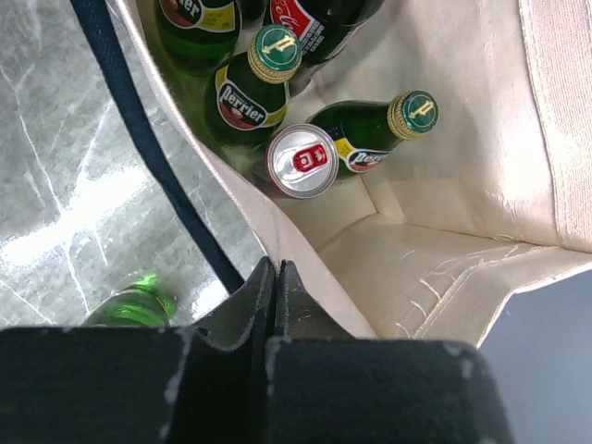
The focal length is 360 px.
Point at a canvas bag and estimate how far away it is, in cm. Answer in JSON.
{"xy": [418, 249], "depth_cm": 25.4}
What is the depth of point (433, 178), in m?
0.280
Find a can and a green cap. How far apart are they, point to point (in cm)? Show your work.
Can: pixel (299, 162), depth ≈ 25.1 cm
Green cap: pixel (276, 50), depth ≈ 18.8 cm
Offset in the image plane ≈ 5.0 cm
Depth offset = 25.1 - 18.8 = 6.3 cm
Straight-line distance = sqrt(offset in the image plane^2 + depth offset^2) = sqrt(5.0^2 + 6.3^2) = 8.0 cm
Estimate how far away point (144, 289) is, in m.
0.347
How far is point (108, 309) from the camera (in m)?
0.284
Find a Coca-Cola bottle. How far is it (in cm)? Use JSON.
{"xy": [324, 23], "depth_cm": 21.2}
